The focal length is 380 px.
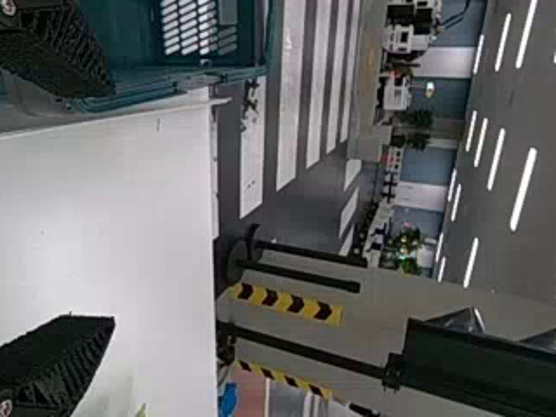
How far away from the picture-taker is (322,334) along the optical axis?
2.590 metres

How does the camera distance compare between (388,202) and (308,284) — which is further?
(388,202)

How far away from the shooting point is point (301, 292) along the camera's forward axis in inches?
108.71

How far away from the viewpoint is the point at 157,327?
0.584 m

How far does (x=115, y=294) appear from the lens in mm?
482

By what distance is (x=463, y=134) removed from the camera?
1349.7 centimetres

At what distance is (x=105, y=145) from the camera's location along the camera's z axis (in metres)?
0.426

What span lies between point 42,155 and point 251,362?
2784 mm

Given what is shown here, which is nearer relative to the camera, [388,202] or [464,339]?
[464,339]

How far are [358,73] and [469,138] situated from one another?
21.767ft

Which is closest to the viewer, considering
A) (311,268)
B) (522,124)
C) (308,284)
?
(308,284)

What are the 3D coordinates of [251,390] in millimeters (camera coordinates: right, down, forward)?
(-224, 1488, 3070)

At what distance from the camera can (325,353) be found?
1709mm

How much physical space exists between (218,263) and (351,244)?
24.262ft

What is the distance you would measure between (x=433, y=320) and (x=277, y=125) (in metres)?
1.949

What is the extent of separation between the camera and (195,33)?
0.459m

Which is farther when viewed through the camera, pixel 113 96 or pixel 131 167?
pixel 131 167

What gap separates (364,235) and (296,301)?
311.90 inches

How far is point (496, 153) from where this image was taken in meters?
7.868

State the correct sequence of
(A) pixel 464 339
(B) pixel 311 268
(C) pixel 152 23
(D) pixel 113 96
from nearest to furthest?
(D) pixel 113 96 → (C) pixel 152 23 → (A) pixel 464 339 → (B) pixel 311 268

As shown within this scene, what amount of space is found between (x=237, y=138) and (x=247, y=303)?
3.897 ft

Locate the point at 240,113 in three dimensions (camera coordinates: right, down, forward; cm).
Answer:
(-24.7, -62.0, 245.4)

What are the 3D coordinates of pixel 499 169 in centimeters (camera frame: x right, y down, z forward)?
(429.0, -76.1, 754.2)
